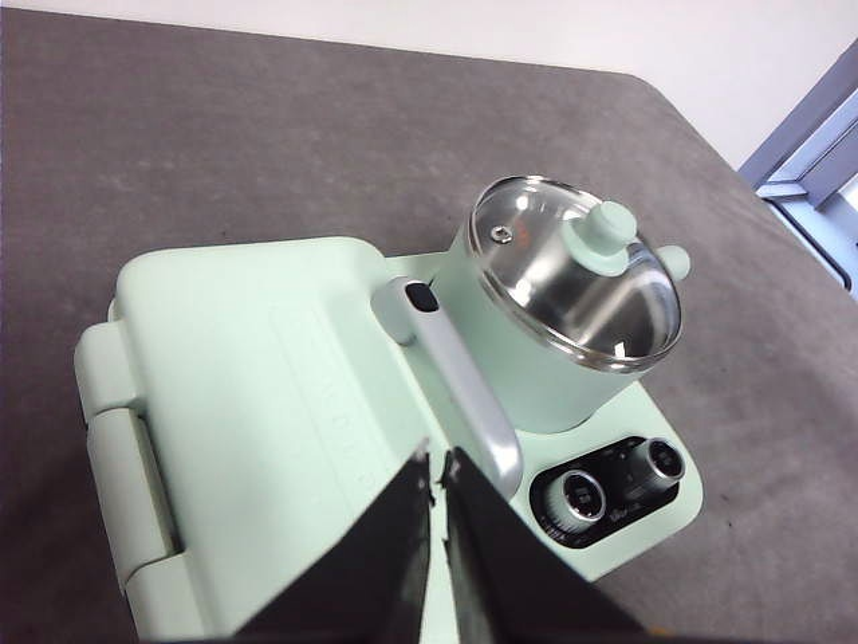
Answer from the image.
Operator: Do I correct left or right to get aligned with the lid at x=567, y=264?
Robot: For alignment with the lid at x=567, y=264, the direction of travel is right.
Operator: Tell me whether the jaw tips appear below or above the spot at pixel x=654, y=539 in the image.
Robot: In the image, the jaw tips are above the spot at pixel x=654, y=539.
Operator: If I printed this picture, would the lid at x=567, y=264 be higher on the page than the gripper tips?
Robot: Yes.
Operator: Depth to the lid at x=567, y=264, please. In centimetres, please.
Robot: In this image, the depth of the lid at x=567, y=264 is roughly 37.0 cm.
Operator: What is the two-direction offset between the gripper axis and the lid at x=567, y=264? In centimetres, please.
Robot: To center the lid at x=567, y=264 on the tool axis, the gripper moves 7.7 cm to the right and 2.6 cm down.
